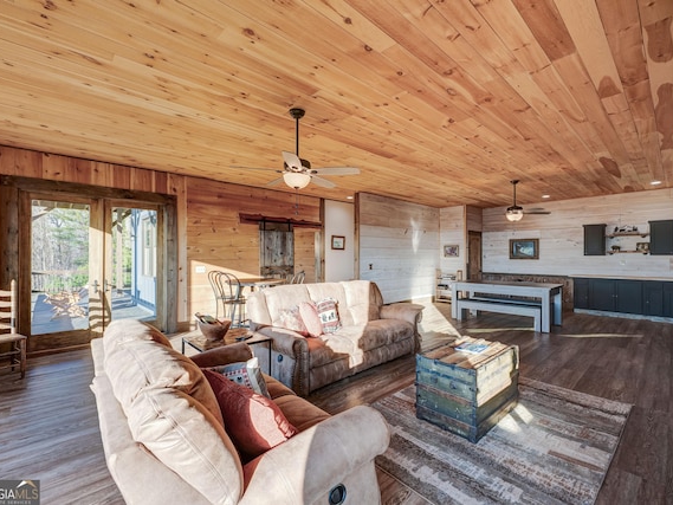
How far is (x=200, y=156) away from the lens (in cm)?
475

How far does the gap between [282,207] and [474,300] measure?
4459 mm

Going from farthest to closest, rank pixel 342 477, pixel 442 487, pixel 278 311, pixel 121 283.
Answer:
pixel 121 283, pixel 278 311, pixel 442 487, pixel 342 477

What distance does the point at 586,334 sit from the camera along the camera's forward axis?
5.45 metres

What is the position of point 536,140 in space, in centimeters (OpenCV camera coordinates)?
(239, -135, 391)

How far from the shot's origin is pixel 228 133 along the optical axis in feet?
12.5

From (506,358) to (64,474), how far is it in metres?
3.24

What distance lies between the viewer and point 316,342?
337 centimetres

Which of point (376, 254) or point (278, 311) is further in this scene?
point (376, 254)

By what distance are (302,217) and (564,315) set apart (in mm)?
6234

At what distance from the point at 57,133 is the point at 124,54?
233 cm

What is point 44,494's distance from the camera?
1.94 m

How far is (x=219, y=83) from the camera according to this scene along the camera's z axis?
268cm

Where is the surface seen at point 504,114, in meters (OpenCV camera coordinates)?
(1.64, -1.35, 3.19)

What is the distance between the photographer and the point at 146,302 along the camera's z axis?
5.94m

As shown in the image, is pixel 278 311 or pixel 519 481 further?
pixel 278 311

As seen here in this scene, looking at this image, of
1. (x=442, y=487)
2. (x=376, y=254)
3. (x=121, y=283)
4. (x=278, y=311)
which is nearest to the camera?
(x=442, y=487)

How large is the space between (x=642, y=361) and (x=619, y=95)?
11.0 feet

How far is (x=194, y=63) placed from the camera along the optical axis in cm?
241

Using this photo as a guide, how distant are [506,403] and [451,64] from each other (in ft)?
8.97

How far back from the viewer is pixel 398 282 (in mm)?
8642

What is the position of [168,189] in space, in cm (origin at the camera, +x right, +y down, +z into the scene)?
(-287, -107, 570)
